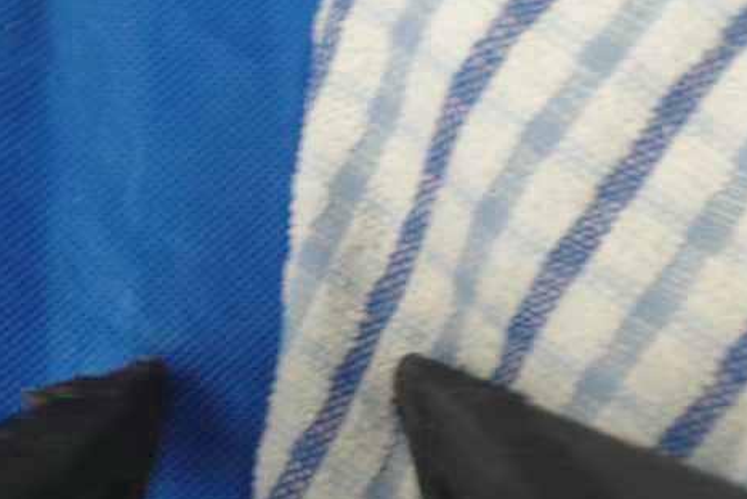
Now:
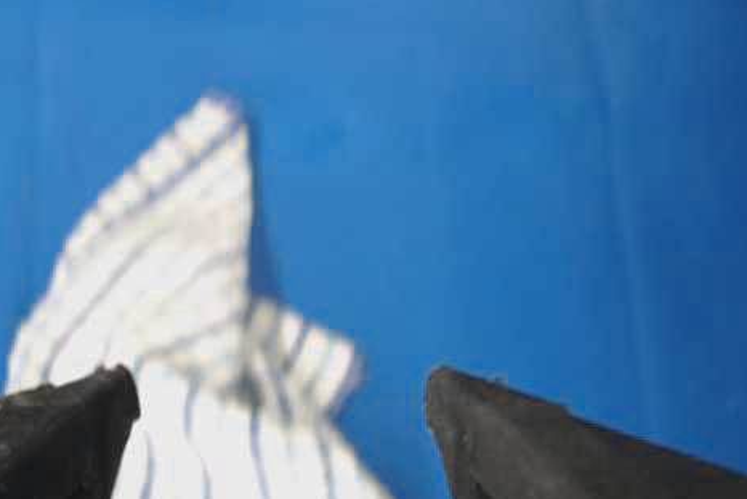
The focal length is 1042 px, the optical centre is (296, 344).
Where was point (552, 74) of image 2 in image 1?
out of view
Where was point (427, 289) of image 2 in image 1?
out of view
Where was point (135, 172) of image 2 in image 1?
out of view
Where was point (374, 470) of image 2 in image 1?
out of view
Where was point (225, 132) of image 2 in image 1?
out of view
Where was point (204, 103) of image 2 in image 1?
out of view
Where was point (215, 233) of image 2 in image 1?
out of view
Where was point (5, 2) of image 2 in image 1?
out of view
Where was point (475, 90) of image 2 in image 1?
out of view
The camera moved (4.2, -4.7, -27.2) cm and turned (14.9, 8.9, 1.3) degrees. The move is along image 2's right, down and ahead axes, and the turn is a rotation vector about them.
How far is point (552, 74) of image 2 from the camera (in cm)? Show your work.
Same point in image 1: out of view, so can't triangulate
Estimated depth ~ 52.7 cm
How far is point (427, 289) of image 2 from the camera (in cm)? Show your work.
Same point in image 1: out of view, so can't triangulate
Estimated depth ~ 48.7 cm
